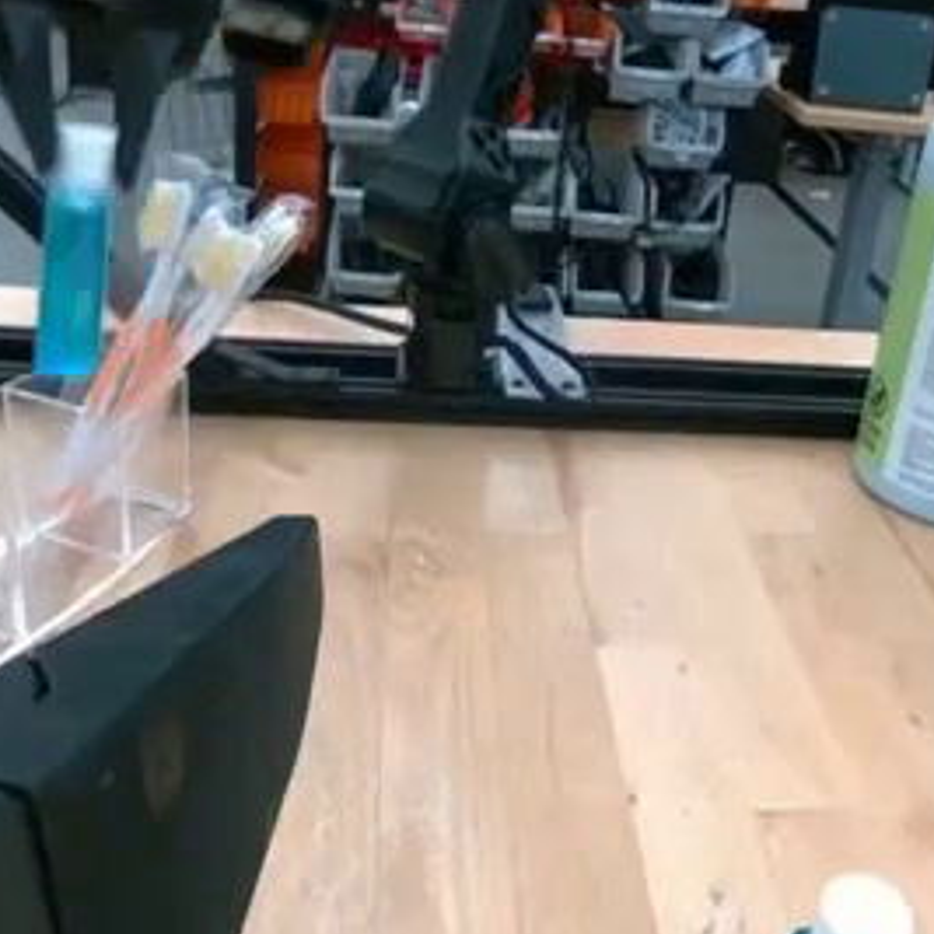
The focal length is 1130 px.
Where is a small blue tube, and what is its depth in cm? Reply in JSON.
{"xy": [82, 190], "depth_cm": 38.2}
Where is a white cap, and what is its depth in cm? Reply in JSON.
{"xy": [865, 925], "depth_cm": 27.5}
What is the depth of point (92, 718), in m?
0.065
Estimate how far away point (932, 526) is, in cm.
63.2
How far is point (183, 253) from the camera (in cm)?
46.1
